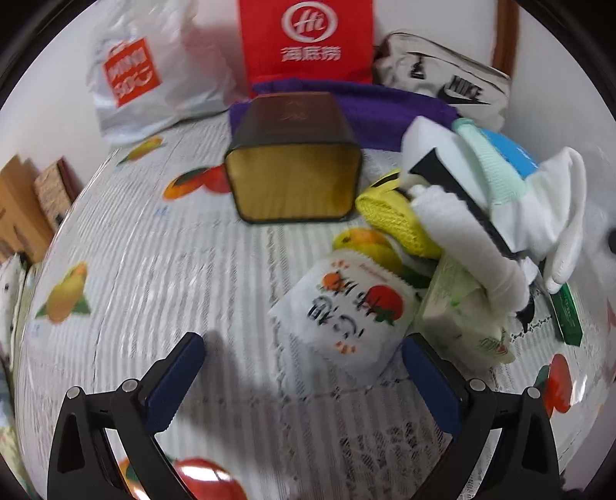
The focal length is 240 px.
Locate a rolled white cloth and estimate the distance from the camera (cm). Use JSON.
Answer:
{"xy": [470, 250], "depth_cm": 8.6}

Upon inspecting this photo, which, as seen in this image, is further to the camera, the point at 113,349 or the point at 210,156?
the point at 210,156

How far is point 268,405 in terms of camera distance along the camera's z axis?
0.097m

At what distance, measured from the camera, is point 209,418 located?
0.091 metres

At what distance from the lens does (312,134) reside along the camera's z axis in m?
0.119

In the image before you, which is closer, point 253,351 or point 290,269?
point 253,351

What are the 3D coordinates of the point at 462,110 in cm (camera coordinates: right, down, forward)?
(32.6, -32.3, 32.3)

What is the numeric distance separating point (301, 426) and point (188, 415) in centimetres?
5.6

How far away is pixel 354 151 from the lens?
4.68 inches

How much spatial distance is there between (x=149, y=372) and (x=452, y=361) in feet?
0.478

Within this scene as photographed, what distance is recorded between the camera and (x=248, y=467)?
0.078 metres

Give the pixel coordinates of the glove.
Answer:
(558, 215)

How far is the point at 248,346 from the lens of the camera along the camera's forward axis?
0.373 ft

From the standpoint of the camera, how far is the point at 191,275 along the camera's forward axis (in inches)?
5.47

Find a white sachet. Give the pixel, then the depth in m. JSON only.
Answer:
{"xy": [346, 311], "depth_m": 0.124}

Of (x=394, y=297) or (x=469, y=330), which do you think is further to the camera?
(x=394, y=297)

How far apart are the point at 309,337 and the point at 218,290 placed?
60 mm

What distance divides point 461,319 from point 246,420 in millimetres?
108

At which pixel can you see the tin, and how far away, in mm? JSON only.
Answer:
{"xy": [292, 169], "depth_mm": 128}

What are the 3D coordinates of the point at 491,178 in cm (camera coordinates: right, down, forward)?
(11.1, -5.3, 10.1)

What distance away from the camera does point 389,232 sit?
14.5 cm
